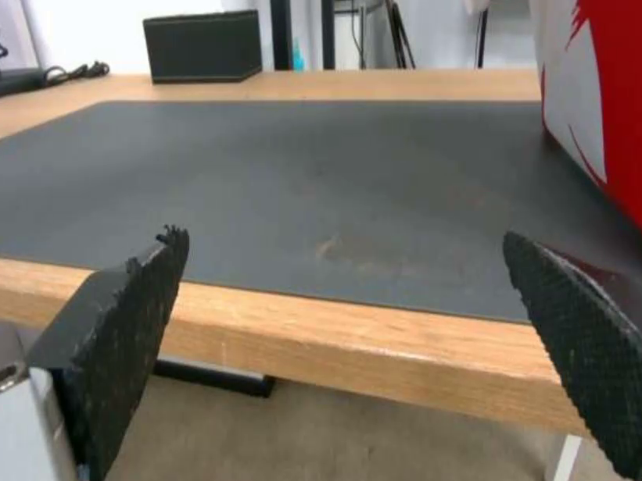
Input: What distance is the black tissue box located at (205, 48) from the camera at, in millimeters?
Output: 735 millimeters
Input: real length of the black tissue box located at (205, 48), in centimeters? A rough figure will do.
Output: 22 centimeters
